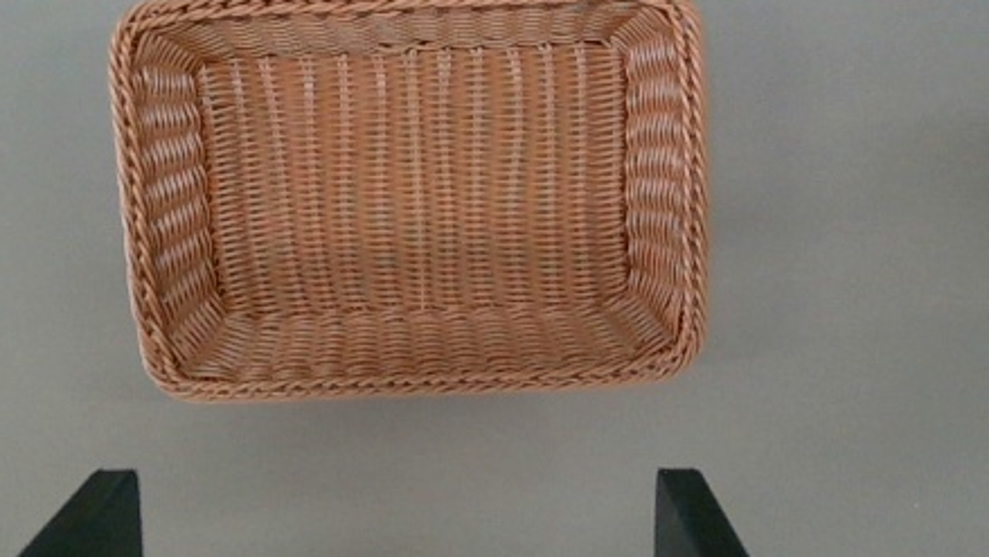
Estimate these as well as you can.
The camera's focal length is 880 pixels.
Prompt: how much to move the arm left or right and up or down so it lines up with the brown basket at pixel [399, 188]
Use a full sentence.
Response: In the wrist camera view, aligning the jaws with the brown basket takes a move of 2.7 cm left and 0.7 cm up.

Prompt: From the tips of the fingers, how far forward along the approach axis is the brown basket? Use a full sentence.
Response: The brown basket lies ahead of the gripper tips, along the gripper axis, by 40.9 cm.

